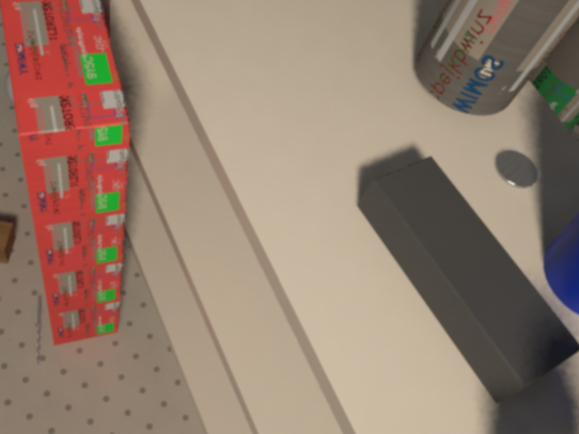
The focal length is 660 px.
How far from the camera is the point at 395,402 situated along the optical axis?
290 millimetres

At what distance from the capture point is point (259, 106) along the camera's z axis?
357 mm

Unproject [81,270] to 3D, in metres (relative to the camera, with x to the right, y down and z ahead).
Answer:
(-0.140, 0.036, 0.445)

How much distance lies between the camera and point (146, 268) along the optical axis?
0.59m

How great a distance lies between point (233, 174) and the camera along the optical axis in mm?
330

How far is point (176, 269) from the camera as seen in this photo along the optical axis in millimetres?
594

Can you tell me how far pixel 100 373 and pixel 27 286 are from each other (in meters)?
0.10

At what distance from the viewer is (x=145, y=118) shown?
50.2 cm

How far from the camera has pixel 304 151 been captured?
0.35 m

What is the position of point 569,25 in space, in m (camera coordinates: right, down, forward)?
(0.140, -0.096, 0.333)

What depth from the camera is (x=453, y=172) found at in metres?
0.36

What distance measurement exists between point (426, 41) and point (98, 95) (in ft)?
0.62
